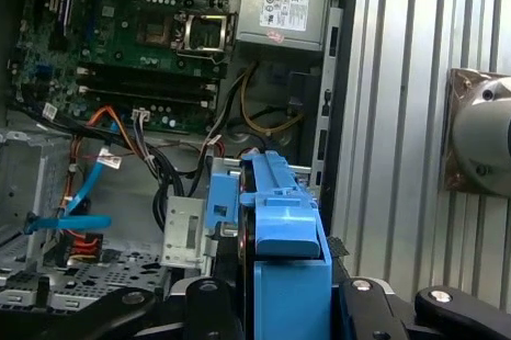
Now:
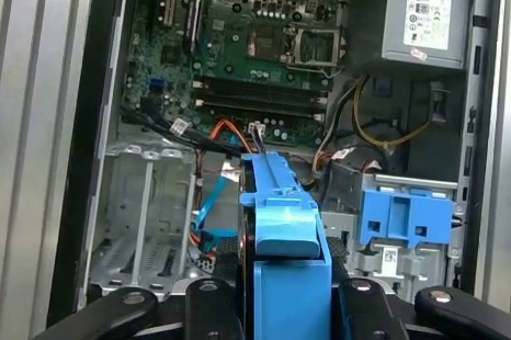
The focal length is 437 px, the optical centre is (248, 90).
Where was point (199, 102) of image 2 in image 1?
[82, 89]
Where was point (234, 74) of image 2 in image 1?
[123, 60]
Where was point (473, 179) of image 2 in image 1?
[326, 163]
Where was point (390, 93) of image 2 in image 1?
[286, 81]
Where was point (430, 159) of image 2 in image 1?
[307, 145]
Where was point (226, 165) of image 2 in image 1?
[103, 151]
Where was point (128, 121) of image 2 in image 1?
[11, 107]
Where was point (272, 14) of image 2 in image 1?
[162, 1]
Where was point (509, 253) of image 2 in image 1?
[411, 244]
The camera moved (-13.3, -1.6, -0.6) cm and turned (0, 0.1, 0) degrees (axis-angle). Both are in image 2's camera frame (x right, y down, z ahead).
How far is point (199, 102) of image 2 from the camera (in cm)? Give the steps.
Match in image 1: (82, 89)
Lens distortion: small
Corrected for the turn = (82, 89) rotated by (0, -0.1, 0) degrees = (81, 89)
Shift in x = 81 - 199 = -118 px
Pixels from centre = 81 - 248 = -167 px
Depth = (focal length * move right - pixels from centre * move ahead) / shift = (437 * (-13.3) - (-167) * (-0.6)) / (-118) = (-5812.1 - 100.2) / (-118) = -5912.3 / (-118) = 50.1 cm
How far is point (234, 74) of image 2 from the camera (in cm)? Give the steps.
Match in image 1: (123, 60)
Lens distortion: small
Corrected for the turn = (123, 60) rotated by (0, -0.1, 0) degrees = (122, 60)
Shift in x = 122 - 234 = -112 px
Pixels from centre = 122 - 248 = -126 px
Depth = (focal length * move right - pixels from centre * move ahead) / shift = (437 * (-13.3) - (-126) * (-0.6)) / (-112) = (-5812.1 - 75.6) / (-112) = -5887.7 / (-112) = 52.6 cm
